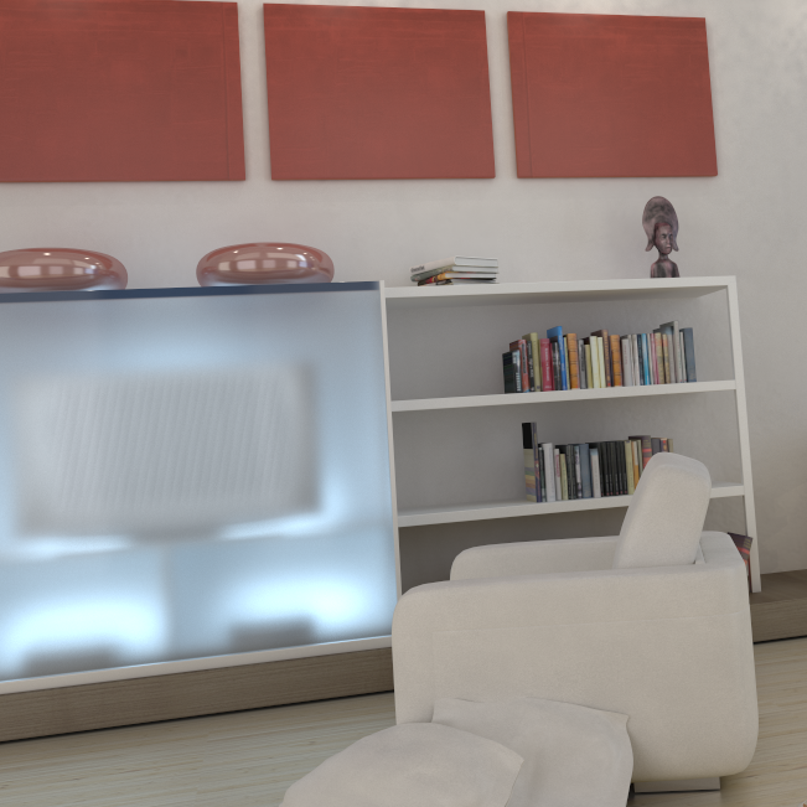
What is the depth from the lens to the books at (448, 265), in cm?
481.1
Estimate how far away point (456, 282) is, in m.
4.800
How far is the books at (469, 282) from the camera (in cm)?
480.3
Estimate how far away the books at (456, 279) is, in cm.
479.0
